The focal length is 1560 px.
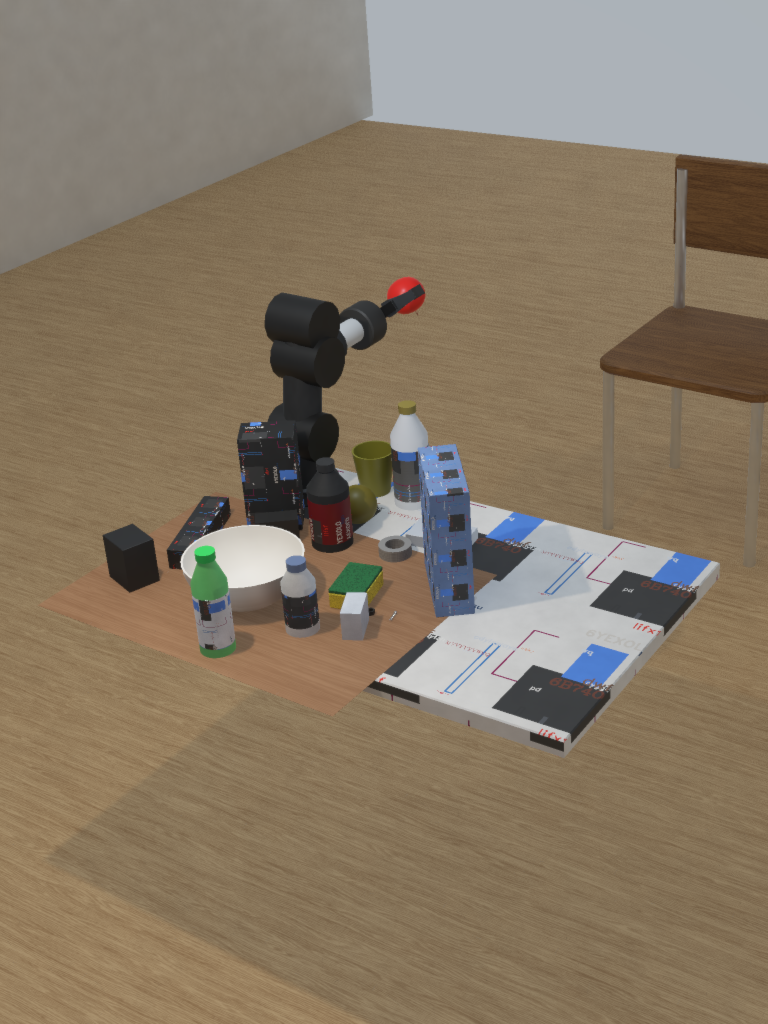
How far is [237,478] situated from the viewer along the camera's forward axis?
4329 mm

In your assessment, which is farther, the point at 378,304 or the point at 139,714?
the point at 378,304

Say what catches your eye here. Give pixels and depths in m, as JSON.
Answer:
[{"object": "bottle", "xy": [329, 509], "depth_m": 2.526}, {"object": "block", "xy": [354, 616], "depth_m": 2.311}]

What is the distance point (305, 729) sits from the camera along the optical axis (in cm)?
329.0

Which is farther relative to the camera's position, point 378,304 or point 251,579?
point 378,304

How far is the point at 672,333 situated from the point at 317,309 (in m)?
1.520

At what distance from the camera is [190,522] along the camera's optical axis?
2.611 m

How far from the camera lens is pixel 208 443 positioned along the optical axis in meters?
4.538

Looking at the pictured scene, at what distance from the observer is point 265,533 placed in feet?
8.219

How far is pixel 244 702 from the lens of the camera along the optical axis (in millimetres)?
3390

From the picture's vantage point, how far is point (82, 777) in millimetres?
3196

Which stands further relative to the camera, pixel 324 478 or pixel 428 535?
pixel 324 478

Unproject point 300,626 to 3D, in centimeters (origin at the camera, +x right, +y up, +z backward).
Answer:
(-12.5, -17.1, -233.7)

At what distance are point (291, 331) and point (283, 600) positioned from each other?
50.3 cm

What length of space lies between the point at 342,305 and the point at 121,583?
10.030 ft

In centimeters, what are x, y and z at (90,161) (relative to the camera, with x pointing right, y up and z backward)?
(-116.6, 139.2, -621.0)

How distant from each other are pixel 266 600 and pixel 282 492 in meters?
0.282

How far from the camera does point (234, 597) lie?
235.2 centimetres
